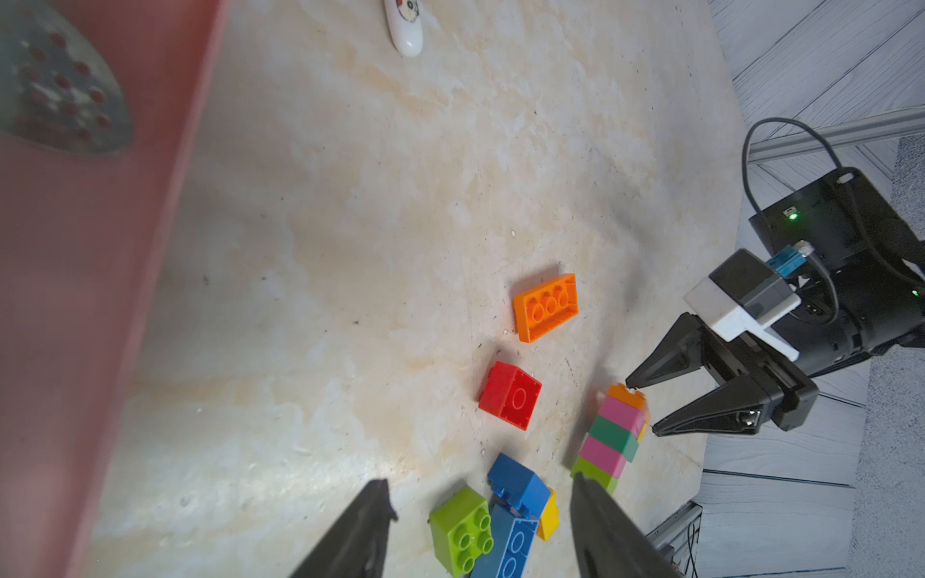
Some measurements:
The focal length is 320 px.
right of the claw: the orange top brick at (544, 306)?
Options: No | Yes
Yes
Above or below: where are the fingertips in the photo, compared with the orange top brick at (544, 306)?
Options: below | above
below
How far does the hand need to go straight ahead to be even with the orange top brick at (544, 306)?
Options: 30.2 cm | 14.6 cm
14.6 cm
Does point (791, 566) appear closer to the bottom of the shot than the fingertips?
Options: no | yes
yes
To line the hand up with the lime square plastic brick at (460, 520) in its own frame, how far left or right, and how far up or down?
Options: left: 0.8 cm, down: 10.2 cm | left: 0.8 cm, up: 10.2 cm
left: 0.8 cm, down: 10.2 cm
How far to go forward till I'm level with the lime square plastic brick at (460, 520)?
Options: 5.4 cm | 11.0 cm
5.4 cm
